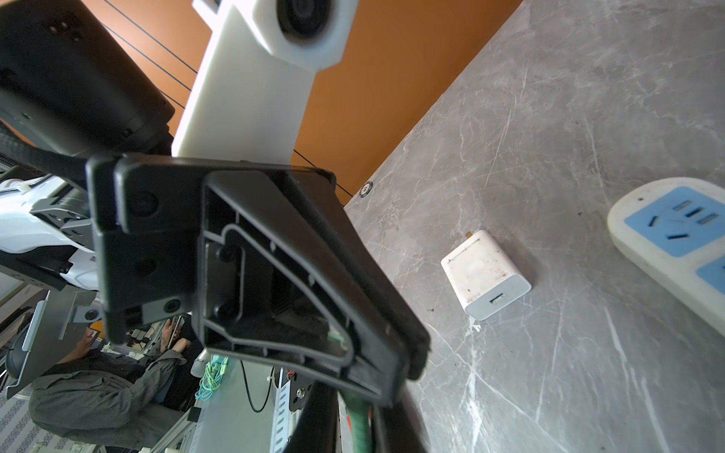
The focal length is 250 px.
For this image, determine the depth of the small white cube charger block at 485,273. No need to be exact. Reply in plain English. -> The small white cube charger block at 485,273 lies at roughly 22 cm from the camera.
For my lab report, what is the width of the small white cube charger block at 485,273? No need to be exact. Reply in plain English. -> The width of the small white cube charger block at 485,273 is 5 cm.
